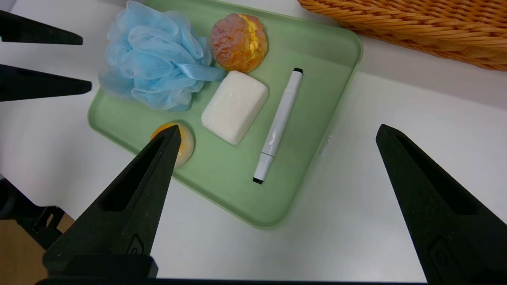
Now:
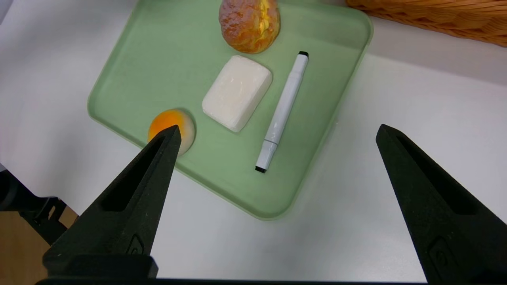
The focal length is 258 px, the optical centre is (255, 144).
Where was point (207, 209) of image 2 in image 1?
[206, 219]
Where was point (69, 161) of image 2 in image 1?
[69, 171]
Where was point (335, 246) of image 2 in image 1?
[329, 254]
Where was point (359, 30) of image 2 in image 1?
[349, 48]
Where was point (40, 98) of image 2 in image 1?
[40, 108]
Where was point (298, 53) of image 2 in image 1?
[293, 69]
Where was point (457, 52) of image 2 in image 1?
[440, 71]
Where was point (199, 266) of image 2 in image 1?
[198, 273]
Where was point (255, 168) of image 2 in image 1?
[252, 179]
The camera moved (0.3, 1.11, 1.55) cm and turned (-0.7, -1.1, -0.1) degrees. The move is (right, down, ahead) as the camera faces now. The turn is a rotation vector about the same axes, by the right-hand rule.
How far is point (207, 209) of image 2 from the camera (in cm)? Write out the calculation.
In image 1: (206, 219)
Lens distortion: small
With the camera's turn undone = (206, 219) rotated by (0.7, 1.1, 0.1) degrees = (211, 215)
Disparity in y = 215 - 209 = 6 px, too small to triangulate
Estimated depth ≈ 32.3 cm
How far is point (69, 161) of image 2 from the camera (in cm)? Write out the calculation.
In image 1: (69, 171)
Lens distortion: small
With the camera's turn undone = (69, 171) rotated by (0.7, 1.1, 0.1) degrees = (77, 167)
Disparity in x = 77 - 69 = 8 px, too small to triangulate
Estimated depth ≈ 42.7 cm
